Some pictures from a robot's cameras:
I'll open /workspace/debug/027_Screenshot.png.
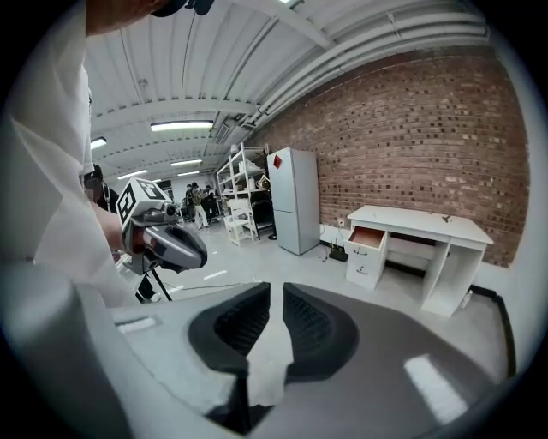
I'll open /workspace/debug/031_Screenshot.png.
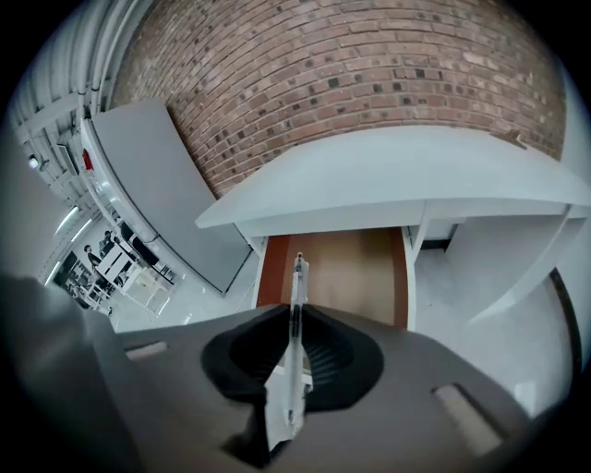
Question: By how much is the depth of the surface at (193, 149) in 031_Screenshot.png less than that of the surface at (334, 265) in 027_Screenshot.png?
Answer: 0.79m

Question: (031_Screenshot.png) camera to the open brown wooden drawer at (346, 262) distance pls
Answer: 0.32m

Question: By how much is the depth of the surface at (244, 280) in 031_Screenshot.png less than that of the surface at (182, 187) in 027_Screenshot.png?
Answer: 3.69m

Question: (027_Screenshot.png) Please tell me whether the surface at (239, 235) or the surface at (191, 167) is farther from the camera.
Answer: the surface at (191, 167)

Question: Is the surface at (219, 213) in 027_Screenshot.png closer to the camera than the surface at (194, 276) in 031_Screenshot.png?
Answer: no

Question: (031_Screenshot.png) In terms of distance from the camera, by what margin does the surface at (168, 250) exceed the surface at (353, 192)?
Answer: 0.55m

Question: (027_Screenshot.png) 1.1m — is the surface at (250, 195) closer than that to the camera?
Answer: no

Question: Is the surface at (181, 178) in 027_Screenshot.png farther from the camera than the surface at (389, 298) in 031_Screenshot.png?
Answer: yes

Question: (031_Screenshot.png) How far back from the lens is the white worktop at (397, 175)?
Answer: 0.13m

